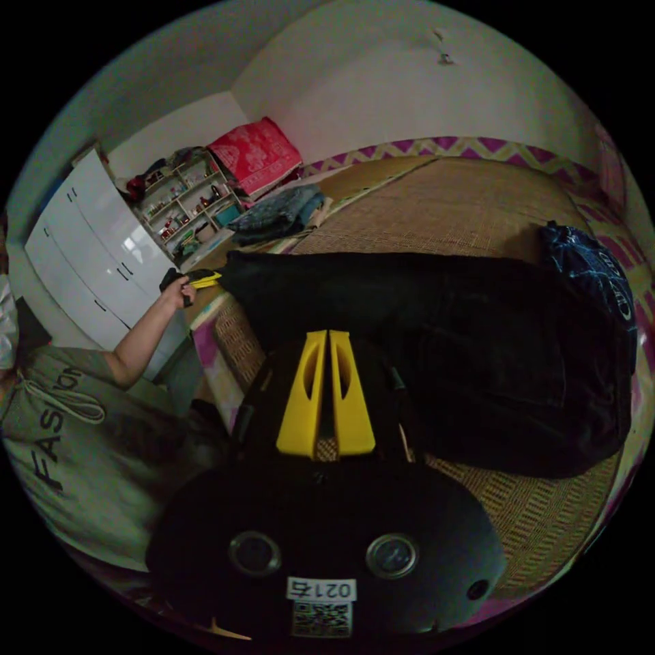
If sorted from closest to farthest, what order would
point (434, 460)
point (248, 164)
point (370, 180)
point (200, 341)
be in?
point (434, 460) → point (200, 341) → point (370, 180) → point (248, 164)

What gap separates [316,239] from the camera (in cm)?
79.7

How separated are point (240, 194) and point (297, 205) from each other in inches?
129.09

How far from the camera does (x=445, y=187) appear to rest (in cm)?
73.2

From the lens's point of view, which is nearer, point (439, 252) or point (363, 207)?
point (439, 252)

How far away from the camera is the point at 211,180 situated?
2.700 meters

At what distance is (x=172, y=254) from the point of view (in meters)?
2.946

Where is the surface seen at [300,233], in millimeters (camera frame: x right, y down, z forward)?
(-108, -489, 888)

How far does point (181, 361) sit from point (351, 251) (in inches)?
139.96

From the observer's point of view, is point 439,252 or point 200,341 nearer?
point 439,252

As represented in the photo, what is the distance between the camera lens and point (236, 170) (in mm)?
2498

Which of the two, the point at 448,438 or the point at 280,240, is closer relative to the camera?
the point at 448,438

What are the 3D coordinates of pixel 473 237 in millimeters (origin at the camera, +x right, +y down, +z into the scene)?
(467, -287, 443)

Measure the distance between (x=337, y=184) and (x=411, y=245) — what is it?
1.403m

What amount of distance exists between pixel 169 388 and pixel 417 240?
3.819m

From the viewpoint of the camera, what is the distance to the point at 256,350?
53.9 cm

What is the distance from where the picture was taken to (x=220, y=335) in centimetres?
66.1

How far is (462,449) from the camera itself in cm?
18.7

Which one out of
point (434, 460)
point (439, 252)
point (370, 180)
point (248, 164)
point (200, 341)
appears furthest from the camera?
point (248, 164)

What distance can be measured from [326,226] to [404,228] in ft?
1.324

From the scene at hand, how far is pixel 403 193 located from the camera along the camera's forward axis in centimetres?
82.9

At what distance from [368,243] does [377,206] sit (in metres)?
0.380

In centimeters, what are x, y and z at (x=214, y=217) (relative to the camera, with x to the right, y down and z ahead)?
(-218.7, -229.8, 316.6)
